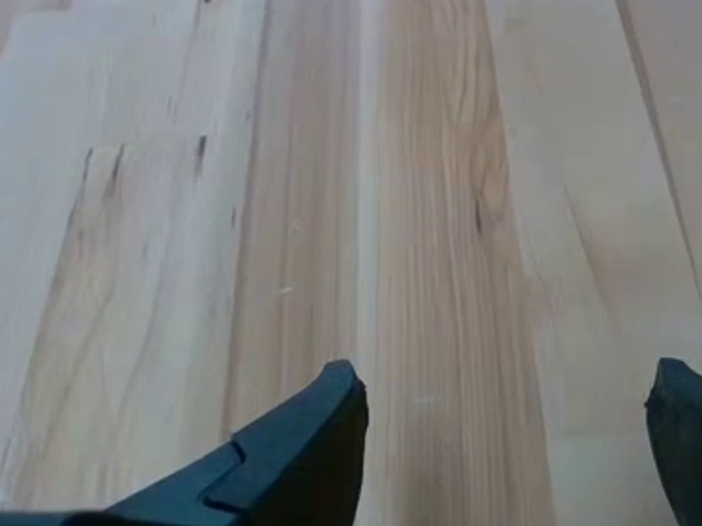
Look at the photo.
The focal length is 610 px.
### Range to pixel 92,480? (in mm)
152 millimetres

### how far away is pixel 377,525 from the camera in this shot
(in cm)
13.1 centimetres

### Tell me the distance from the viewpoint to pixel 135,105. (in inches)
8.5 inches

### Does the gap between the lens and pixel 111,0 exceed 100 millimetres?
Yep

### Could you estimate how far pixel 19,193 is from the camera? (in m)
0.205 metres

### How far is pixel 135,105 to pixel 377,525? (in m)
0.157 metres

